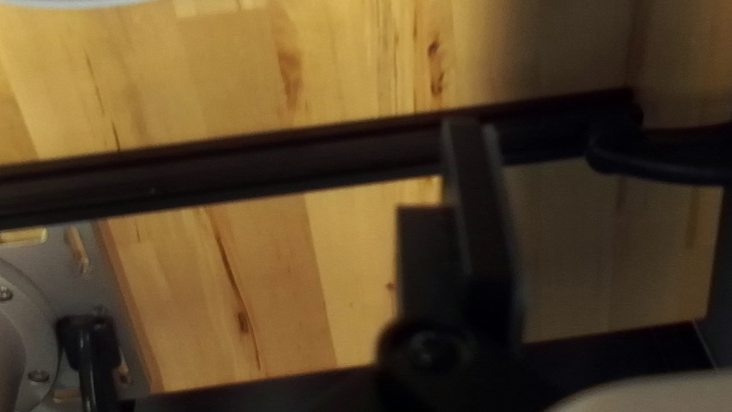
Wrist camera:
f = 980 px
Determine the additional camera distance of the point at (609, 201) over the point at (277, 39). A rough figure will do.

7 cm.

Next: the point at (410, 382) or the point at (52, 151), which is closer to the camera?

The point at (410, 382).

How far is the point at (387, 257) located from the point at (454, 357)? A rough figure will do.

36 cm.

